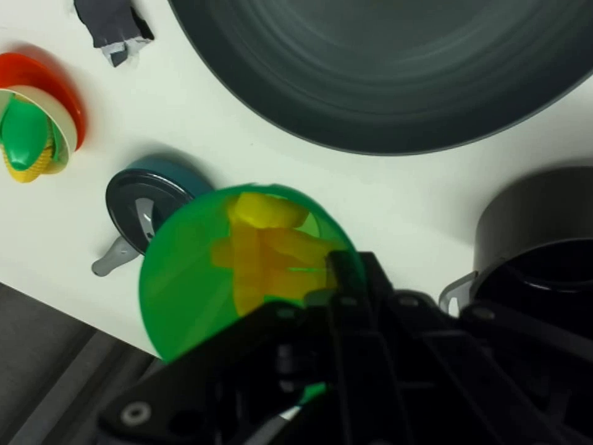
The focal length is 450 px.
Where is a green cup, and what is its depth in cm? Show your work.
Position in the image: (190, 290)
Opposite edges: (138, 297), (333, 219)
Size in pixels = sqrt((333 - 138)^2 + (297 - 219)^2) = 210 px
Physical size ≈ 7.8 cm
Depth = focal length * physical size / size in pixels = 450 * 7.8 / 210 = 16.7 cm
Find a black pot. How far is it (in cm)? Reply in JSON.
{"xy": [549, 210], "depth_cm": 25.4}
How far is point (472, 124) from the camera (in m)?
0.25
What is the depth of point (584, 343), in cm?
10.7
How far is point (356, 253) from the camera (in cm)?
16.4
